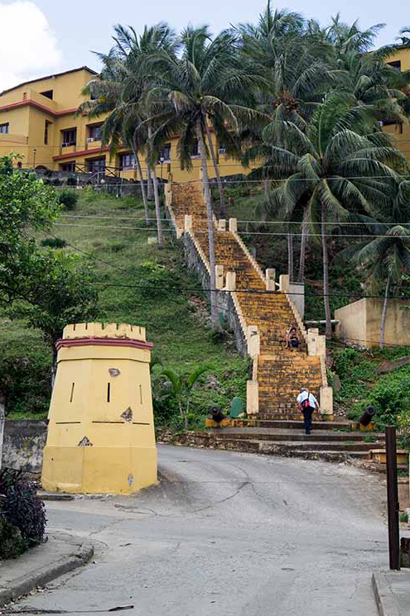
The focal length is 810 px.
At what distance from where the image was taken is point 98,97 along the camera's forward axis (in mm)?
49497

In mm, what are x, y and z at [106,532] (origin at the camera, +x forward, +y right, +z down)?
(12873, -1562, 3571)

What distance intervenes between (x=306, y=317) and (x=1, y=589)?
96.9 ft

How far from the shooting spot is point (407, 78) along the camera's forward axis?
46767mm

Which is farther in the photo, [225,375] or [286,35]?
[286,35]

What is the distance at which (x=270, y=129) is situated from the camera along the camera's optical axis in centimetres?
3585

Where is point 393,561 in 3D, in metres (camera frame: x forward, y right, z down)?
(9.40, 2.19, 2.95)

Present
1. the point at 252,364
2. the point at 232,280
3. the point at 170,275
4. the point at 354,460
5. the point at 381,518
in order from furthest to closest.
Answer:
1. the point at 170,275
2. the point at 232,280
3. the point at 252,364
4. the point at 354,460
5. the point at 381,518

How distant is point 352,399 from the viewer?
90.9 ft

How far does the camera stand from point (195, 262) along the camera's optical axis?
39960mm

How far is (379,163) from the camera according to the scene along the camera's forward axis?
33.5m

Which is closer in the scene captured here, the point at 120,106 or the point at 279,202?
the point at 279,202

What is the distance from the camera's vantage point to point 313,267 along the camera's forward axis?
139 feet

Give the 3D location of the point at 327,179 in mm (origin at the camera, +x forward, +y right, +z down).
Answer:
(33536, 5082, -5322)

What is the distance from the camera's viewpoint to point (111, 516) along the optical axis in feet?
48.0

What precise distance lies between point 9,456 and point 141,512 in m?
4.64

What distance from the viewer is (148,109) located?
3509cm

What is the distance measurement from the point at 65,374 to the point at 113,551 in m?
6.56

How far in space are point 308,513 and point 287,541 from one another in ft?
11.9

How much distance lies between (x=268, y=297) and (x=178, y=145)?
9088 mm

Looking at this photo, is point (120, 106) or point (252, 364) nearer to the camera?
point (252, 364)

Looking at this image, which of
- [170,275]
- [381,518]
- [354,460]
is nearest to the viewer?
[381,518]

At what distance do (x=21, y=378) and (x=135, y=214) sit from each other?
24.6 metres
